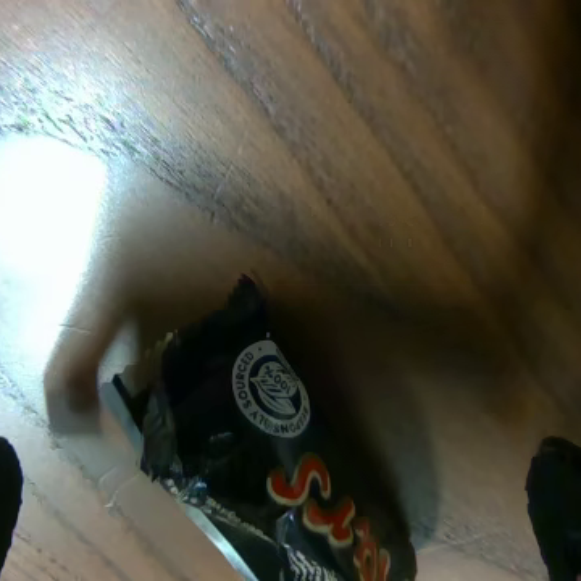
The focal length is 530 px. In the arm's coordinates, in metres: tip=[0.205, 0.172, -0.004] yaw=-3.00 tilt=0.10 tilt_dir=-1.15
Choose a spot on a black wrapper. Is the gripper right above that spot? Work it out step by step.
Black wrapper: pixel (213, 405)
Going straight down, the gripper lands at: (270, 480)
Error right in the picture ≈ -0.008 m
Error up in the picture ≈ 0.022 m
Picture right, in the arm's axes = (cos(yaw), sin(yaw)) = (cos(-3.00), sin(-3.00)) = (-0.990, -0.141)
Picture up, in the arm's axes = (-sin(yaw), cos(yaw)) = (0.141, -0.990)
Move = error right × picture right + error up × picture up = -0.008 × (-0.990, -0.141) + 0.022 × (0.141, -0.990) = (0.011, -0.021) m
New position = tip + move = (0.205, 0.172) + (0.011, -0.021) = (0.216, 0.151) m
Distance to move = √(0.011² + (-0.021)²) = 0.024 m
Lined up (within 0.02 m)? 0.024 ≥ 0.02, so no
